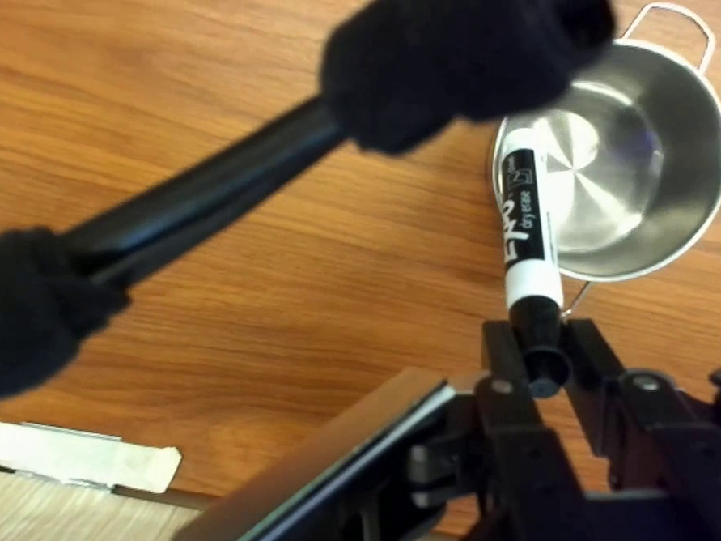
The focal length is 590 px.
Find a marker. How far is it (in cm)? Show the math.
Position in the image: (535, 300)
Edge pixels: (505, 266), (557, 260)
Apparent size = √((557 - 505)² + (266 - 260)²) = 52 px
Actual size ≈ 1.6 cm
Depth = focal length × actual size / apparent size = 590 × 1.6 / 52 = 18.2 cm
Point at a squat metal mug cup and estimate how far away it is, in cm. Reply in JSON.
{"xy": [632, 134], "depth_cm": 29.6}
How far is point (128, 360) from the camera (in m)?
0.303
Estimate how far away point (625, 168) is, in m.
0.303
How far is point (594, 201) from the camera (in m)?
0.308
